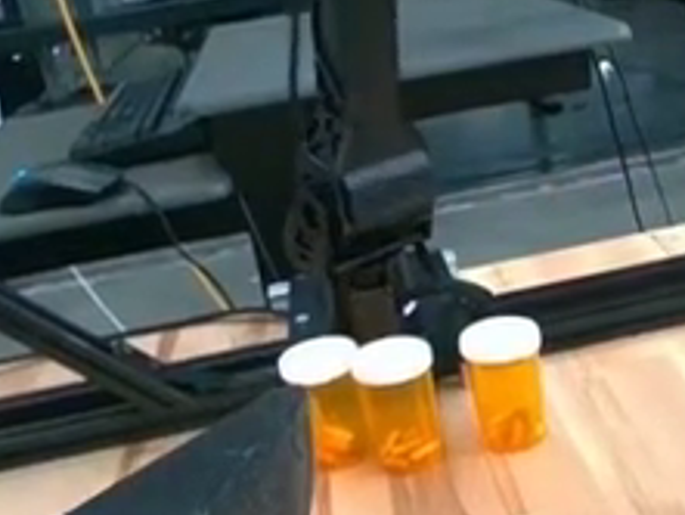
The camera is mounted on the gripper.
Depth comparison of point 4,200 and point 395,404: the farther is point 4,200.
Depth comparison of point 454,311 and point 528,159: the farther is point 528,159.
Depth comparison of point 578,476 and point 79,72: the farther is point 79,72.
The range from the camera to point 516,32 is 1104 mm.
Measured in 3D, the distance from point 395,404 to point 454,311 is 130 mm.
